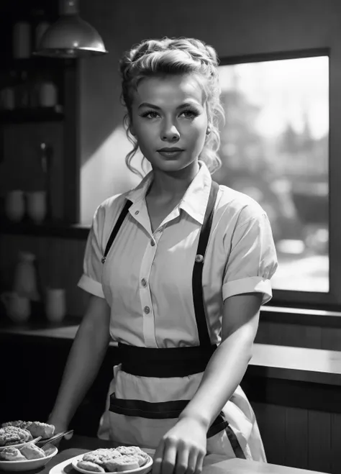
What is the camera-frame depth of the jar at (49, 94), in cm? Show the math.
Opposite edges: (48, 82), (48, 107)
True span across the view ~ 13.1 cm
Apparent span = 107 - 82 = 25 px
Focal length ~ 690 px
Distance = focal length * true span / apparent span = 690 * 13.1 / 25 = 361.6 cm
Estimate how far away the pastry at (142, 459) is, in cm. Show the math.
Opposite edges: (137, 452), (144, 465)
True span across the view ~ 2.9 cm
Apparent span = sqrt((144 - 137)**2 + (465 - 452)**2) = 15 px
Distance = focal length * true span / apparent span = 690 * 2.9 / 15 = 133.4 cm
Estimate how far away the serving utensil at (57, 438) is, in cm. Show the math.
Opposite edges: (38, 446), (73, 432)
True span across the view ~ 8.2 cm
Apparent span = sqrt((73 - 38)**2 + (446 - 432)**2) = 38 px
Distance = focal length * true span / apparent span = 690 * 8.2 / 38 = 148.9 cm
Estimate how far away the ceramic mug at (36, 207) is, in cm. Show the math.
Opposite edges: (36, 191), (37, 223)
True span across the view ~ 17.3 cm
Apparent span = sqrt((37 - 36)**2 + (223 - 191)**2) = 32 px
Distance = focal length * true span / apparent span = 690 * 17.3 / 32 = 373.0 cm
